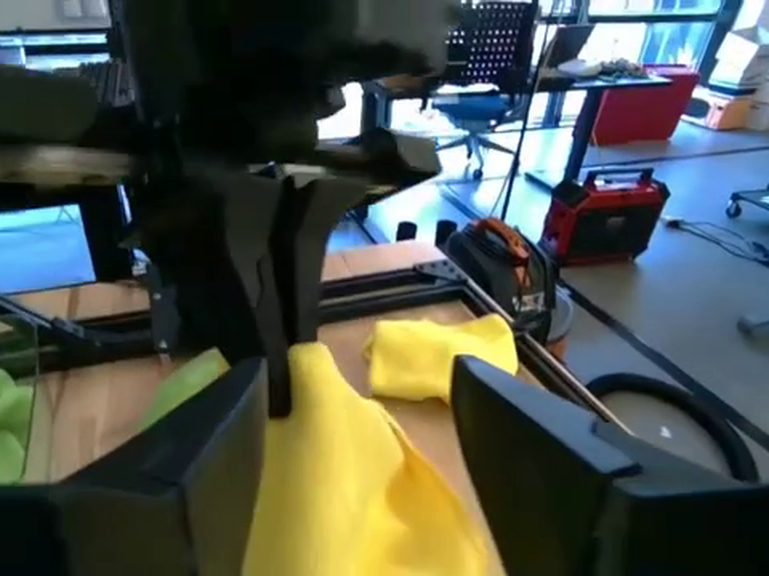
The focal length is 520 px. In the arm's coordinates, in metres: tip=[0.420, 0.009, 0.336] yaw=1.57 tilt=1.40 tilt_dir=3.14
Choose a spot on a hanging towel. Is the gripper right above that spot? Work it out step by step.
Hanging towel: pixel (346, 471)
Where the gripper would land: (355, 549)
Offset right in the picture ≈ -0.002 m
Offset up in the picture ≈ 0.018 m
Picture right, in the arm's axes = (cos(yaw), sin(yaw)) = (cos(1.57), sin(1.57)) = (0.001, 1.000)
Picture up, in the arm's axes = (-sin(yaw), cos(yaw)) = (-1.000, 0.001)
Move = offset right × picture right + offset up × picture up = -0.002 × (0.001, 1.000) + 0.018 × (-1.000, 0.001) = (-0.018, -0.002) m
Target = tip + move = (0.420, 0.009) + (-0.018, -0.002) = (0.402, 0.007) m
Distance to move = √((-0.018)² + (-0.002)²) = 0.018 m
Lined up (within 0.02 m)? 0.018 < 0.02, so yes
